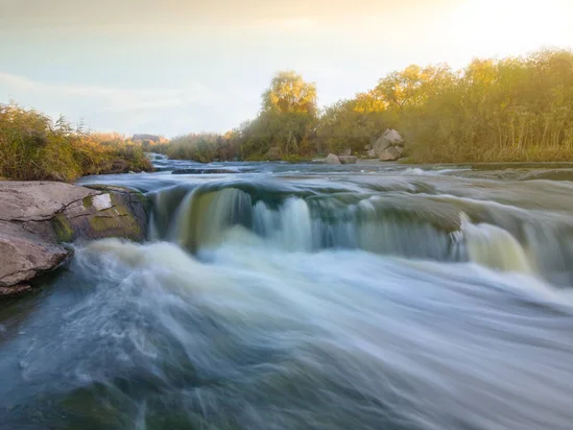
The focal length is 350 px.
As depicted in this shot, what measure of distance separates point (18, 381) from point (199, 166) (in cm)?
1726

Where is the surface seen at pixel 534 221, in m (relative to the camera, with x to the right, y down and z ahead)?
(3.79, 0.10, 5.28)

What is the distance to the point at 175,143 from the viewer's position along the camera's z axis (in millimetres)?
29919

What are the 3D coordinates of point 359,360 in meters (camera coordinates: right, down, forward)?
(0.56, 1.12, 2.67)

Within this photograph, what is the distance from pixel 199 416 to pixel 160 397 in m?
0.35

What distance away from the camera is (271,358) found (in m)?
2.70

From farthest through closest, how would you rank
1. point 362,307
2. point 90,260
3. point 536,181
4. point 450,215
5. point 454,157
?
point 454,157 > point 536,181 > point 450,215 > point 90,260 > point 362,307

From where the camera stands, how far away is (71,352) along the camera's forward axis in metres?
2.62

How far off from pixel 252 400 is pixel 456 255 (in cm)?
390

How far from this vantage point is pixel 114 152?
1344cm

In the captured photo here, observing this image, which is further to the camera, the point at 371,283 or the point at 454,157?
the point at 454,157

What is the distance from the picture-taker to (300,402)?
2172mm

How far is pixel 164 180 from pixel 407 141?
59.2ft

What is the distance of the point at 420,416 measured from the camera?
2.06 meters

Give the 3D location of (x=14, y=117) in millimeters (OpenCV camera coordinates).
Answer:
(-6320, -2263, 8101)

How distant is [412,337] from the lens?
3065 millimetres

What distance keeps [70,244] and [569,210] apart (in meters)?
7.91

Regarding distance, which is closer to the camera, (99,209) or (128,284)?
(128,284)

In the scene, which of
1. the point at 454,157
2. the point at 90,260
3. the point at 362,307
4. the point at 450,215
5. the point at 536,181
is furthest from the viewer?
the point at 454,157

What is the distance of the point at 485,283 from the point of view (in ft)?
14.2

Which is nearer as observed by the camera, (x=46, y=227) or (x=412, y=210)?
(x=46, y=227)

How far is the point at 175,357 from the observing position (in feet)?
8.87

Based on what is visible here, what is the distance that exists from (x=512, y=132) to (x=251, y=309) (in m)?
18.5
